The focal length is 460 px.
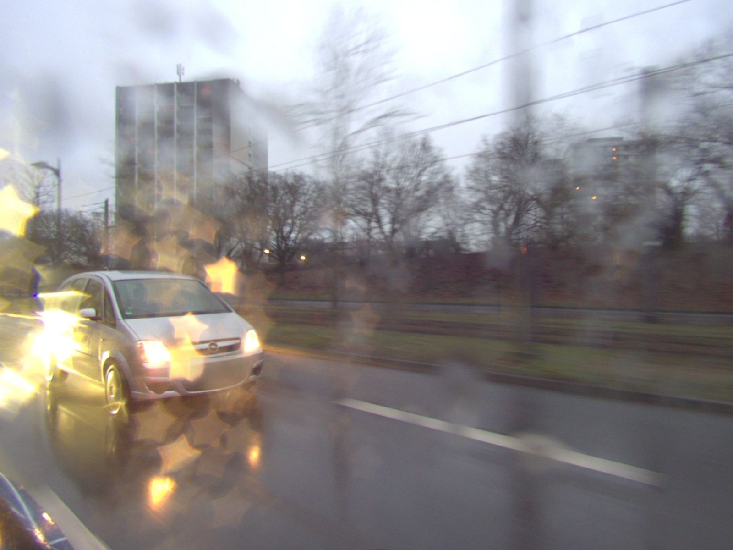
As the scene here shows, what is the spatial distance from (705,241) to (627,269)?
5939mm

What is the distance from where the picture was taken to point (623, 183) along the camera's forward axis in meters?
23.6

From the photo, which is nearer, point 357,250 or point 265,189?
point 357,250

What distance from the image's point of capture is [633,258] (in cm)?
2866

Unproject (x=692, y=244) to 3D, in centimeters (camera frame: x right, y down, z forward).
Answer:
(2052, -183, 2803)

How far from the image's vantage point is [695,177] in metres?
31.4

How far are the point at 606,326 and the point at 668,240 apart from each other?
20.0m

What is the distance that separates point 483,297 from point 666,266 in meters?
10.9

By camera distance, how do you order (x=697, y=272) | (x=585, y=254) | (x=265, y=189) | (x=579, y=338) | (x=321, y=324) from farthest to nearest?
(x=265, y=189)
(x=585, y=254)
(x=697, y=272)
(x=321, y=324)
(x=579, y=338)

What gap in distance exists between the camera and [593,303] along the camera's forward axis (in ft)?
81.1

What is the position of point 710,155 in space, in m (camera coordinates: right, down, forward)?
(17.59, -5.95, 22.75)

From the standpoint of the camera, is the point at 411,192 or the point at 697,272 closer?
the point at 697,272

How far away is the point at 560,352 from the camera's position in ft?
27.1

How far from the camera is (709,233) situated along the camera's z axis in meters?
28.7

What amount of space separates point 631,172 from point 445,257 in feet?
48.6

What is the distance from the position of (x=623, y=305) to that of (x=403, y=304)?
1286 centimetres

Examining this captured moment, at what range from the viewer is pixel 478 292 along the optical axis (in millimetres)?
30522

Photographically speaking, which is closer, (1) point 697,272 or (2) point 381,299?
(1) point 697,272

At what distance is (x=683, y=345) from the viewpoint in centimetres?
846

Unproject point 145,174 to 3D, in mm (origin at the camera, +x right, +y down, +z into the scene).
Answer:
(-7931, -3529, 16773)

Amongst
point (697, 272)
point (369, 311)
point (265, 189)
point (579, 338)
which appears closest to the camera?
point (579, 338)

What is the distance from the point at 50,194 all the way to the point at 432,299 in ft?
74.0

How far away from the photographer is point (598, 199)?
101 ft
